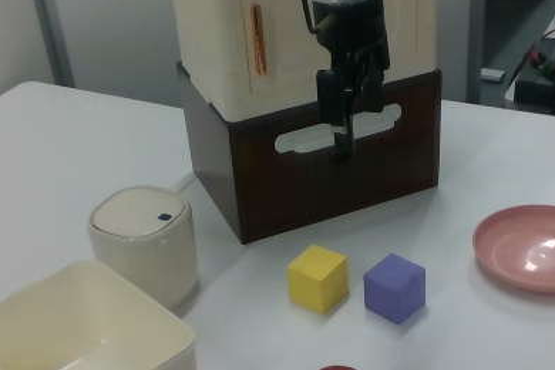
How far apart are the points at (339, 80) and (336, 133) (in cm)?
7.3
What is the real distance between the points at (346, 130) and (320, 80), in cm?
7.1
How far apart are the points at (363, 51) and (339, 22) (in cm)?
6.6
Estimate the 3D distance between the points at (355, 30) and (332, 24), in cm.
2.5
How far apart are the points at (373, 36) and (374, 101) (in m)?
0.131
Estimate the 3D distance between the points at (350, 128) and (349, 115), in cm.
1.8
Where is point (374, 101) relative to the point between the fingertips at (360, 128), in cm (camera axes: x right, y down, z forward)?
1.9, -3.4, 2.4
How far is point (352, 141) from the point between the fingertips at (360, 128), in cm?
5.1
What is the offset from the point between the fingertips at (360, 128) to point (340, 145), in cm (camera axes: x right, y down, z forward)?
-2.7, 2.2, -4.4
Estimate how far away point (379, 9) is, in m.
0.912
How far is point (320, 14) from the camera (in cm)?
91.2
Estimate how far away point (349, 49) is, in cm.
91.6
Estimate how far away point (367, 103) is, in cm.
103.9
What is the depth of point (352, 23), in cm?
90.1
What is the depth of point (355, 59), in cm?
93.8
